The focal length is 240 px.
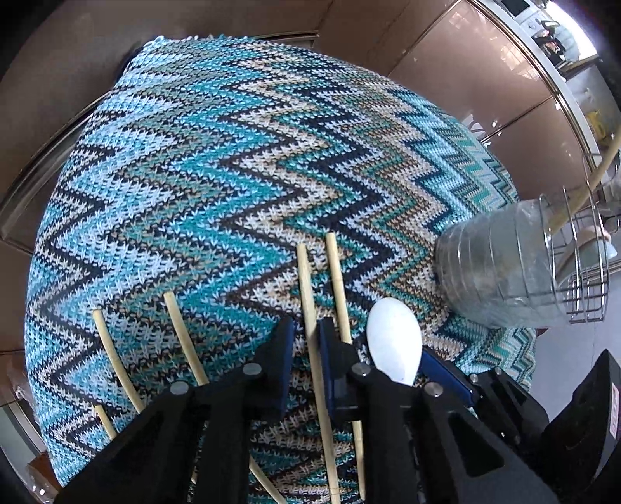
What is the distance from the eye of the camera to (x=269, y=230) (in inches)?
5.07

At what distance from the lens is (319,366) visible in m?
0.12

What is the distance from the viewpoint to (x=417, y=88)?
0.69 metres

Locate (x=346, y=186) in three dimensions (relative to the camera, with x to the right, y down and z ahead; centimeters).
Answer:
(2.6, -5.0, 15.2)

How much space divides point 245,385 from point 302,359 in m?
0.06

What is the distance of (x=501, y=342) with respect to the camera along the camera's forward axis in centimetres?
19.3

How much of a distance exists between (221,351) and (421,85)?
3.432 feet

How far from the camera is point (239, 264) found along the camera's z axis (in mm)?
120

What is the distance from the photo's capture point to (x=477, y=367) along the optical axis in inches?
6.69

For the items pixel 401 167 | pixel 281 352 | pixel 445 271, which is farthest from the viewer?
pixel 401 167

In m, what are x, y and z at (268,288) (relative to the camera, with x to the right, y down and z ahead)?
(-0.021, 0.014, 0.123)

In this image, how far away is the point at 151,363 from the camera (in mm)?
93

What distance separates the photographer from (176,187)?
116mm

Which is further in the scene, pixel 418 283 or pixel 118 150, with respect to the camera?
pixel 418 283

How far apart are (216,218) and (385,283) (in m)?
0.11

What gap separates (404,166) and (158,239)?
190 millimetres

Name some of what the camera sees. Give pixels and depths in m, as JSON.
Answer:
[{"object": "knitted zigzag cloth", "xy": [233, 173], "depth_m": 0.129}]

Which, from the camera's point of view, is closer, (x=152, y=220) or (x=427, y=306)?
(x=152, y=220)
